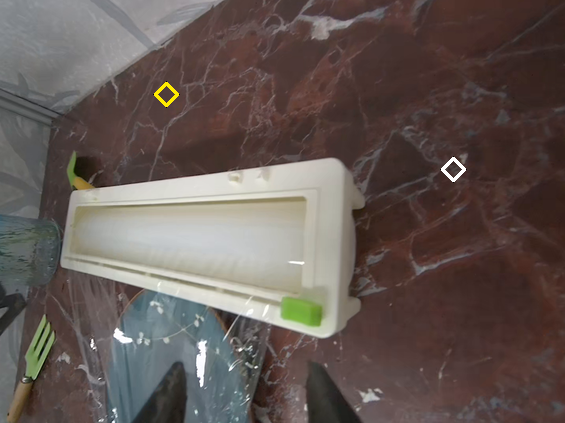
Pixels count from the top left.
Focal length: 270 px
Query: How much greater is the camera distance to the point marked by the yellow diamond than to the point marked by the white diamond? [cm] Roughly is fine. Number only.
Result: 17
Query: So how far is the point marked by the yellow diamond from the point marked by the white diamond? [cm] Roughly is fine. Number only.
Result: 36
